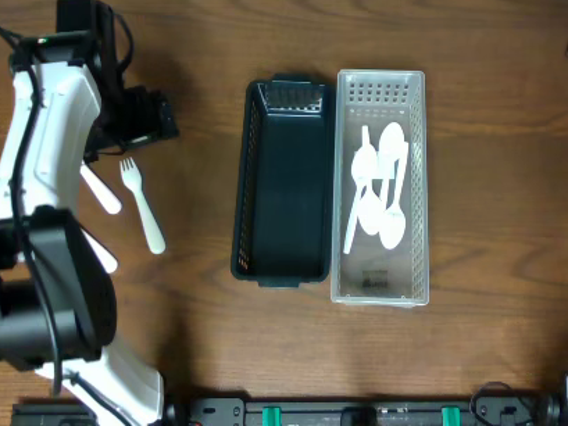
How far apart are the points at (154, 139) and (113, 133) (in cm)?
5.8
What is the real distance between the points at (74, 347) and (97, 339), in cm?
2.0
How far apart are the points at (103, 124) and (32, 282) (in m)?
0.255
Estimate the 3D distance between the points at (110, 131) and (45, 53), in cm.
15.7
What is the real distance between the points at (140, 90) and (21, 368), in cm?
38.1
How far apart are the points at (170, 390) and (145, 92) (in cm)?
35.5
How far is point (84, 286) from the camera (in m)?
0.465
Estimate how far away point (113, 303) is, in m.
0.526
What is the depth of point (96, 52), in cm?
60.3
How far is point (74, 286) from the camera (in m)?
0.457
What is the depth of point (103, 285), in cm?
50.8
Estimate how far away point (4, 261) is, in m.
0.493
